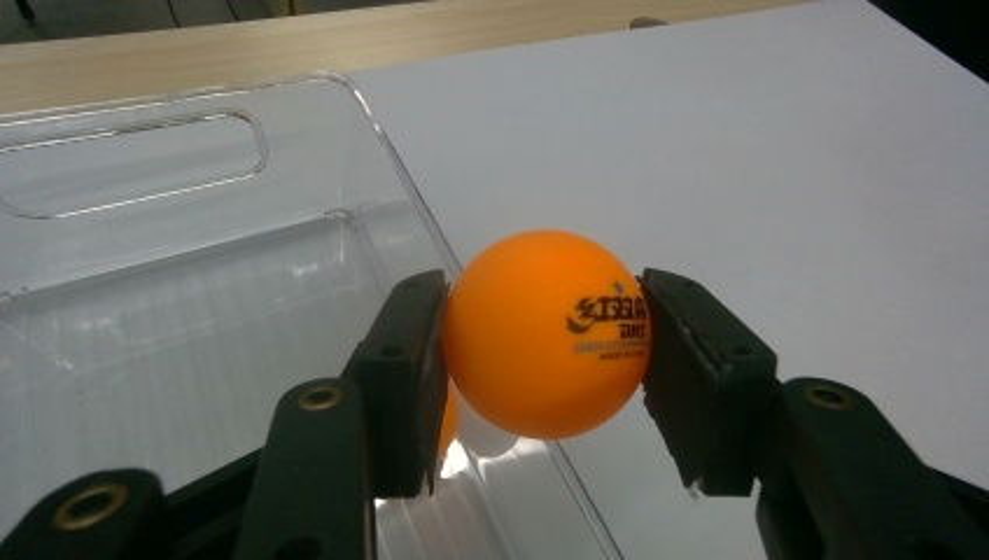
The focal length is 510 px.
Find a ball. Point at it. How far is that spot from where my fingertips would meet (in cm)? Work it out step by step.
Where the fingertips would meet: at (537, 313), depth ~ 11.4 cm
Ball: at (544, 334), depth ~ 7.1 cm
Forward = object depth - fingertip depth = 7.1 - 11.4 = -4.3 cm
Right of the fingertips ~ -0.3 cm
Down from the fingertips ~ 0.0 cm
Straight-line distance = sqrt(forward**2 + right**2 + down**2) = sqrt((-4.3)**2 + (-0.3)**2 + 0.0**2) = 4.3 cm
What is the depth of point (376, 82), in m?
0.309
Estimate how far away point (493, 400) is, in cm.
7.8
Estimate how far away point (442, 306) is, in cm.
9.1
